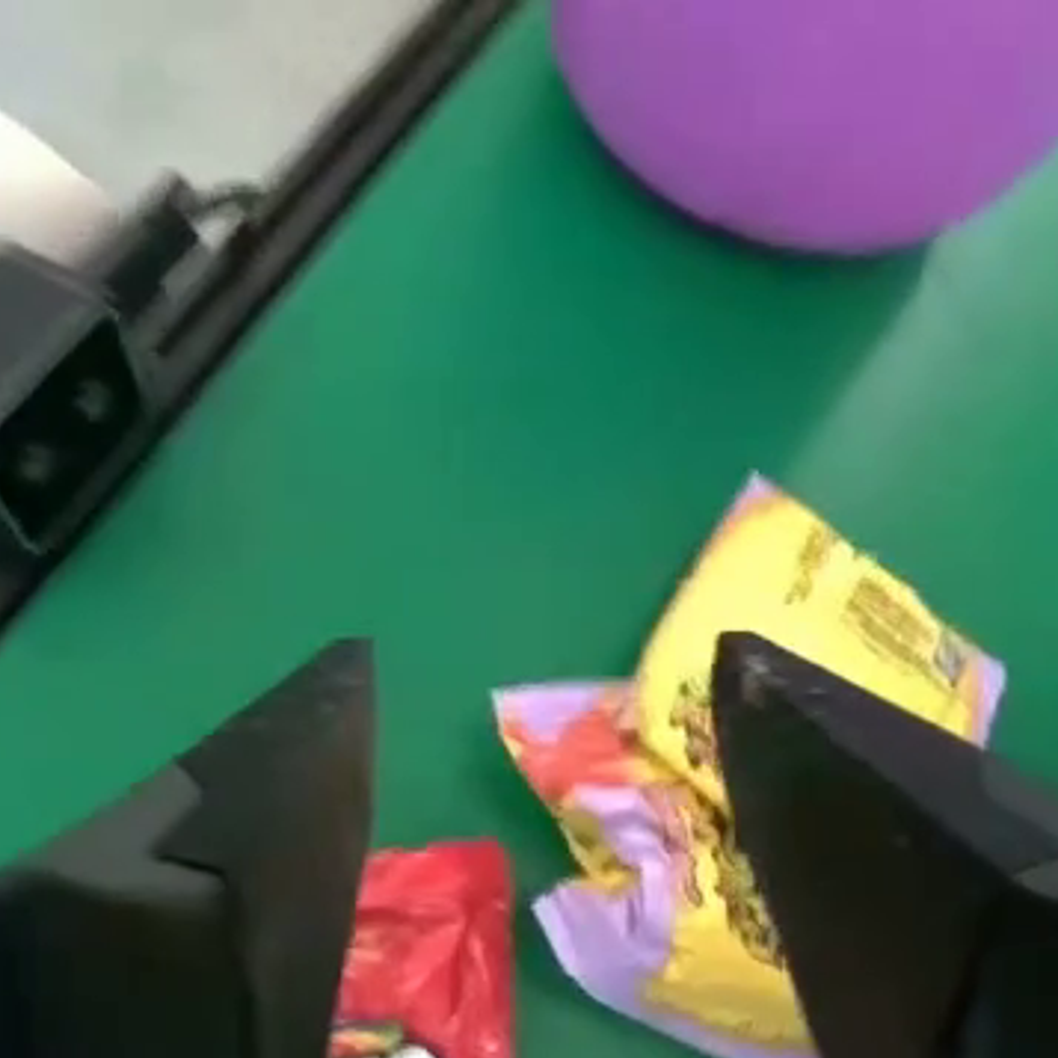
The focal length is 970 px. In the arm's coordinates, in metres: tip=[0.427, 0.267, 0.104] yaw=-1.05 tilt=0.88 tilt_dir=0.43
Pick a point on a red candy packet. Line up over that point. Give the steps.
Red candy packet: at (428, 997)
Going straight down, the gripper lands at: (449, 850)
Error right in the image: about -0.003 m
Error up in the image: about -0.026 m
Image right, in the arm's axes = (cos(yaw), sin(yaw)) = (cos(-1.05), sin(-1.05)) = (0.498, -0.867)
Image up, in the arm's axes = (-sin(yaw), cos(yaw)) = (0.867, 0.498)
Move = error right * image right + error up * image up = -0.003 * (0.498, -0.867) + (-0.026) * (0.867, 0.498) = (-0.024, -0.010) m
New position = tip + move = (0.427, 0.267) + (-0.024, -0.010) = (0.403, 0.257) m
Distance to move = sqrt((-0.024)^2 + (-0.010)^2) = 0.026 m
Lined up to begin with (within 0.02 m)? 0.026 >= 0.02, so no
